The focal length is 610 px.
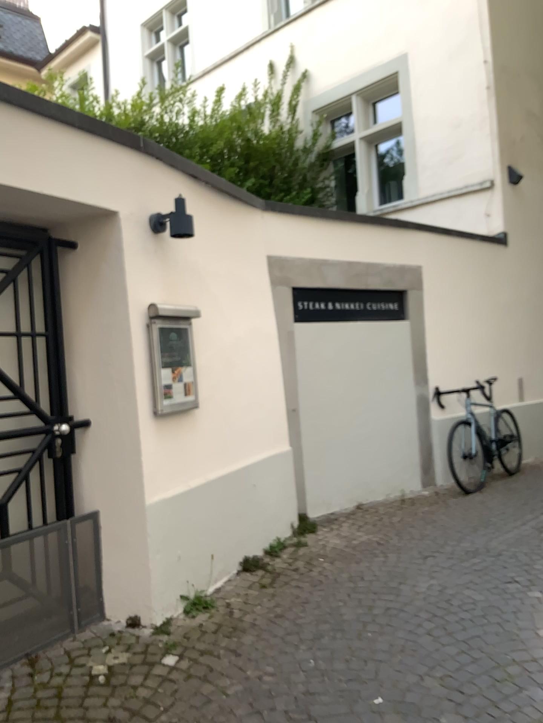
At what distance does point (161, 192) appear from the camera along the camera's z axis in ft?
11.2

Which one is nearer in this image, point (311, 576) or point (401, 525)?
point (311, 576)

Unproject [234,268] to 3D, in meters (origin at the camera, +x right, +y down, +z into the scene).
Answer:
(-0.26, -0.63, 4.23)

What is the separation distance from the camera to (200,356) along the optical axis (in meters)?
3.68

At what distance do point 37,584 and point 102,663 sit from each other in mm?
512

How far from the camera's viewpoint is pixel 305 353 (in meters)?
5.00

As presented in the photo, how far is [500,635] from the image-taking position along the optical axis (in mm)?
2857

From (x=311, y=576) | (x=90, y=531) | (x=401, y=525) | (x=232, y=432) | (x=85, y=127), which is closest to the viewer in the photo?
(x=85, y=127)

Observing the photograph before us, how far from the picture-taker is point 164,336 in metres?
3.27

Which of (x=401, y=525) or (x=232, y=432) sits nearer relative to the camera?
(x=232, y=432)

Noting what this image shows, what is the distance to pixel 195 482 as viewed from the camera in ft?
11.4

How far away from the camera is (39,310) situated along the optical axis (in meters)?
3.13

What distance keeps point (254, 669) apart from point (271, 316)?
104 inches

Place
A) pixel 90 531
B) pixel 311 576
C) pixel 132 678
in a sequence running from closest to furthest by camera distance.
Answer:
pixel 132 678 < pixel 90 531 < pixel 311 576

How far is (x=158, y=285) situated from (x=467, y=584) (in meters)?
2.39

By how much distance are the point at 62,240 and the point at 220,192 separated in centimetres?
127

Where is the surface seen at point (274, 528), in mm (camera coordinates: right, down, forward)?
(12, 1209, 4359)

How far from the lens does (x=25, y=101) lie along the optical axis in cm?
264

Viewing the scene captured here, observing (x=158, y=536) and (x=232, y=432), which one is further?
(x=232, y=432)

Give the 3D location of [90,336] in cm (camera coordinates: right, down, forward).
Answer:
(-96, -12, 320)

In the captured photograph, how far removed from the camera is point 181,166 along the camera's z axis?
3.70 m

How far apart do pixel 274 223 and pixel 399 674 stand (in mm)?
3246

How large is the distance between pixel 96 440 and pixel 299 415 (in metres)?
2.07
